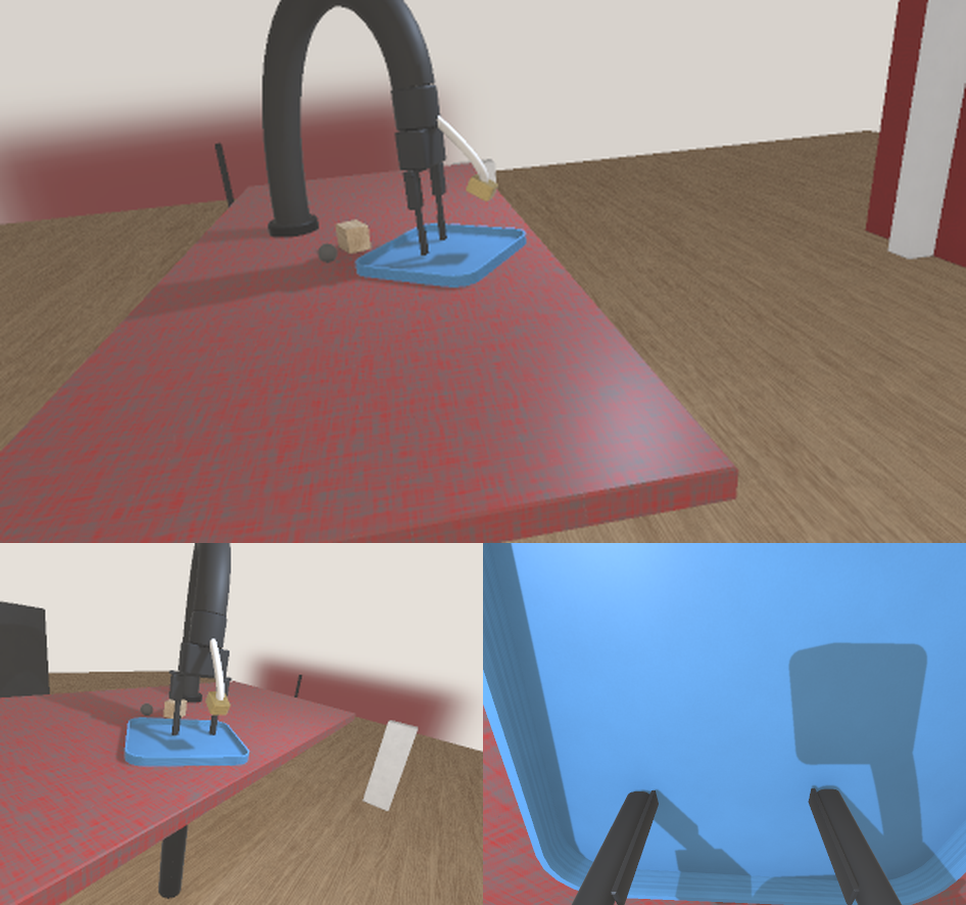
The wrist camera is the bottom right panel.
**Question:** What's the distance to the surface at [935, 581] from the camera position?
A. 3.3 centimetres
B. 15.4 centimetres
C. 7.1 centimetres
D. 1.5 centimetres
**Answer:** C. 7.1 centimetres

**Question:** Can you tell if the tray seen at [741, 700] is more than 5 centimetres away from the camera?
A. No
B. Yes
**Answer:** B. Yes

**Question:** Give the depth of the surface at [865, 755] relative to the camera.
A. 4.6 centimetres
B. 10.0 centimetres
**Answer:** B. 10.0 centimetres

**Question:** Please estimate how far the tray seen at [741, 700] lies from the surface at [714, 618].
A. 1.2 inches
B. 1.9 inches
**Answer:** A. 1.2 inches

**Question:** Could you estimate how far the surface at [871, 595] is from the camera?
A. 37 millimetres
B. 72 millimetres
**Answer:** B. 72 millimetres

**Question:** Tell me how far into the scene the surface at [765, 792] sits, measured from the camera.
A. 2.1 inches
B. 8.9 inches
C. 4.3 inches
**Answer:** C. 4.3 inches

